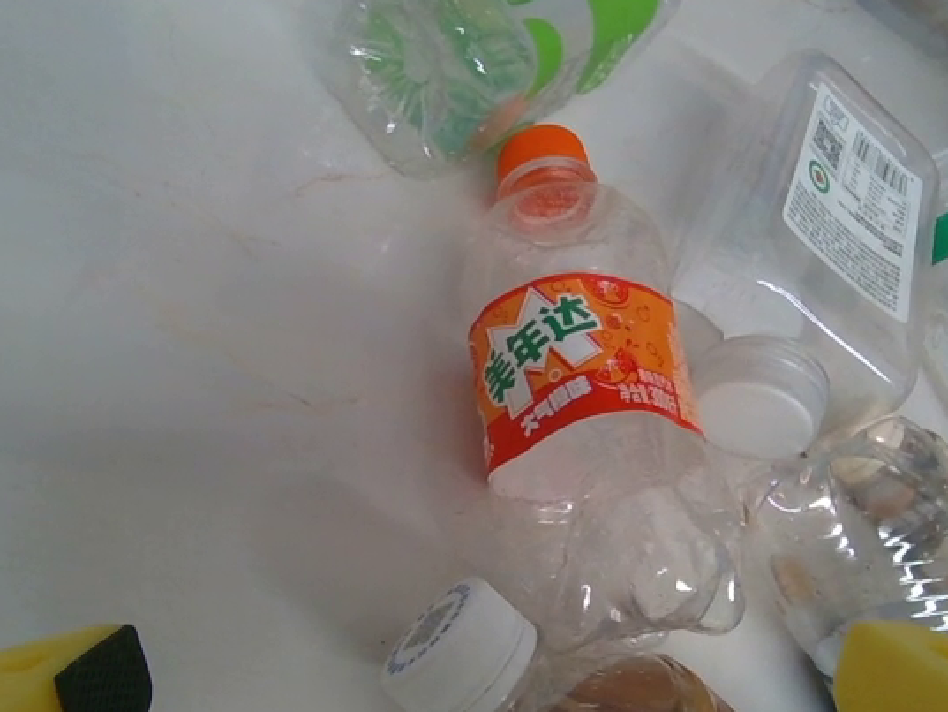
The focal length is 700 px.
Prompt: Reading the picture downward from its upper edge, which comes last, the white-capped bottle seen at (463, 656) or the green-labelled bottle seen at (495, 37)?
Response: the white-capped bottle

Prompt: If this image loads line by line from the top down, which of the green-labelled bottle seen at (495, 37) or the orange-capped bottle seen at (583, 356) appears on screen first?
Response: the green-labelled bottle

